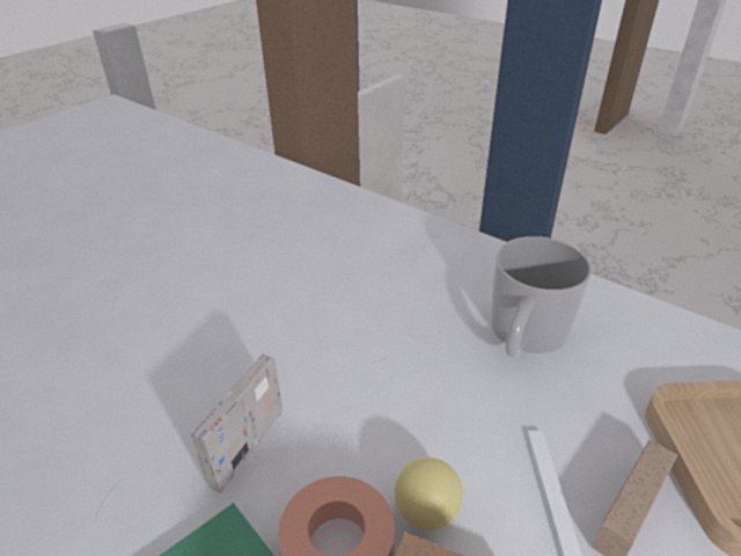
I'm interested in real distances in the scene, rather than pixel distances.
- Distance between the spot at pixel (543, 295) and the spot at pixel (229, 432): 23 centimetres
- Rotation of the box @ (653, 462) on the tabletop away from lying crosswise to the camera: 49°
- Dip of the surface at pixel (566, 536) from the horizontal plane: 1°
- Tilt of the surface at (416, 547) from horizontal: 0°
